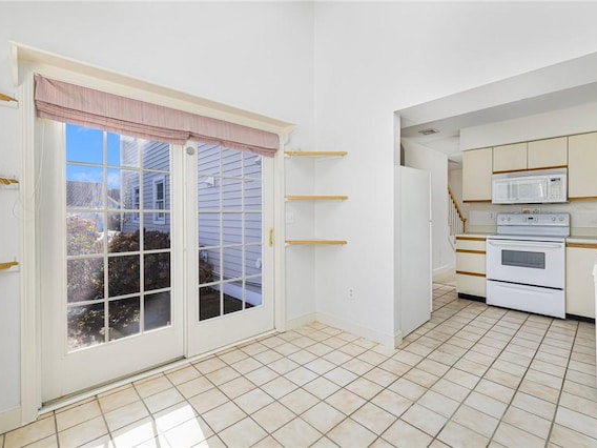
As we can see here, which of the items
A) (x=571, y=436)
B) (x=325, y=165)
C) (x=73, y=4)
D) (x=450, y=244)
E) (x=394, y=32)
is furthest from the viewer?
(x=450, y=244)

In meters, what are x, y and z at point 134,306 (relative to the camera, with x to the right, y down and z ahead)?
(-1.27, 0.64, 2.36)

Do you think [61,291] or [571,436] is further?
[61,291]

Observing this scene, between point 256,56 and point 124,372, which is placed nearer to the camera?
point 124,372

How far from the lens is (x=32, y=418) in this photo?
1.87 m

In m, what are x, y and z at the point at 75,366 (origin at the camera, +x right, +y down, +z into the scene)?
(-1.53, 0.98, 2.11)

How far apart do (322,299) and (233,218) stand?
1.42 meters

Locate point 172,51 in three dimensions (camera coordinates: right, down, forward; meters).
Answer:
(-1.01, -1.40, 2.45)

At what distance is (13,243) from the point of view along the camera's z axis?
1.84 m

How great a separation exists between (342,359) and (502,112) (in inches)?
141

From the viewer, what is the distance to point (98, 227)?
2217mm

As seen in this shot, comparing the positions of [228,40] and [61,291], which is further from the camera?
[228,40]

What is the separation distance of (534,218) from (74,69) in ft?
17.3

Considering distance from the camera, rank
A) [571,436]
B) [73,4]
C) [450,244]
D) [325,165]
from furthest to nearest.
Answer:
[450,244], [325,165], [73,4], [571,436]

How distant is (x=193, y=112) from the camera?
256 cm

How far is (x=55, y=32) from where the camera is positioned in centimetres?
197

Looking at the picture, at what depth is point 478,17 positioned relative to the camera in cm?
228

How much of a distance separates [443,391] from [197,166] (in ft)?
8.56

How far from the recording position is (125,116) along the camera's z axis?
219 centimetres

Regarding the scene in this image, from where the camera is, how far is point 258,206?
310 centimetres

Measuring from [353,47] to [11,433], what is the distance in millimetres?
4018

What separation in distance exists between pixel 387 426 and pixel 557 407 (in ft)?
3.81

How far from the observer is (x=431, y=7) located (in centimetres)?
253
